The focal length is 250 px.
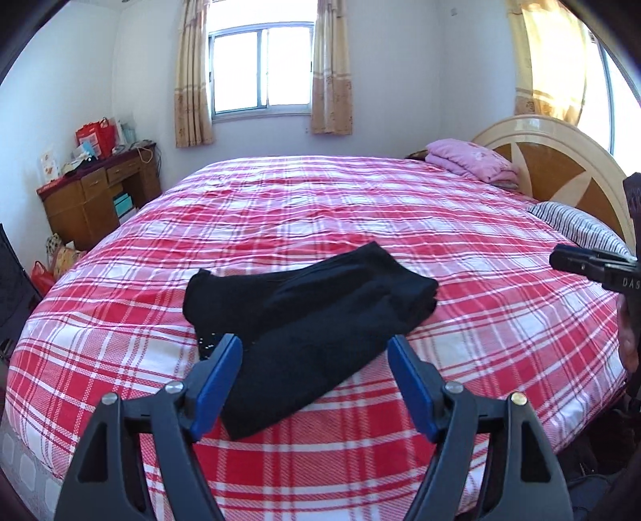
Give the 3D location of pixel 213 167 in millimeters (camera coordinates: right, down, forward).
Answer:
(-472, -501, 1021)

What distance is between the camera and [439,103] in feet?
5.418

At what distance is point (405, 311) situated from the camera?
239 millimetres

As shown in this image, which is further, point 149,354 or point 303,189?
point 303,189

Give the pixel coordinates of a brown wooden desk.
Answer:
[96,192]

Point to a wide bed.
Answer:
(361,224)

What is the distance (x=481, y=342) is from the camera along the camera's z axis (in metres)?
0.224

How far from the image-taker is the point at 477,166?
36.64 inches

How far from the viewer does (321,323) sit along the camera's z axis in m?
0.234

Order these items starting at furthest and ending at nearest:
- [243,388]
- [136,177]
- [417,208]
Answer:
[136,177] > [417,208] > [243,388]

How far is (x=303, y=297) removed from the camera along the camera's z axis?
24.8cm

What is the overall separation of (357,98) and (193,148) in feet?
4.806

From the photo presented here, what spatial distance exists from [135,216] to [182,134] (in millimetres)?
1615

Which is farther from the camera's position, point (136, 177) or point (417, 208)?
point (136, 177)

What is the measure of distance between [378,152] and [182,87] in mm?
1804

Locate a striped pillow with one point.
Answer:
(577,226)

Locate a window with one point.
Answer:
(261, 68)

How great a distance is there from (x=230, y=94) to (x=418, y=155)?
1.619 meters

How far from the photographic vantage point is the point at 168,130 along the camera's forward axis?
1612 mm

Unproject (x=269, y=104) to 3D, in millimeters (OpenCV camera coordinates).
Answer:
(-365, -1415, 1679)

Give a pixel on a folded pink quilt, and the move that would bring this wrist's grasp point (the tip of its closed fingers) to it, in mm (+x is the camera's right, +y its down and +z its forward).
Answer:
[473, 160], offset (815, -608, 823)

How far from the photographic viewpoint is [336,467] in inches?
5.56
